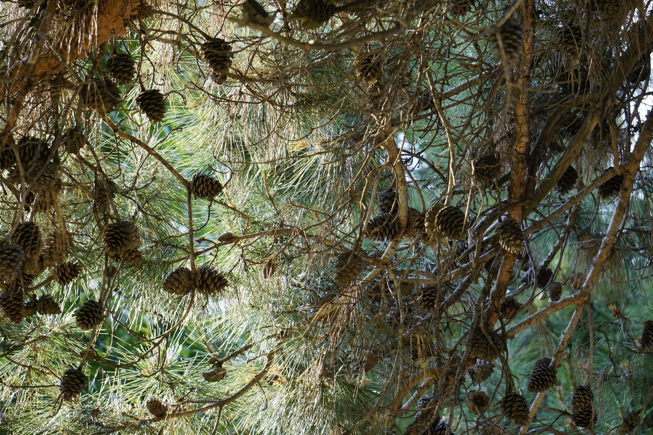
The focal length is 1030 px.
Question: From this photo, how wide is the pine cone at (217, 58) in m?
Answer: Approx. 0.05 m

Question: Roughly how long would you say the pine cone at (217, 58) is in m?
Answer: Approx. 0.08 m

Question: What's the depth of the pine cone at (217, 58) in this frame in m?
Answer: Approx. 1.86 m

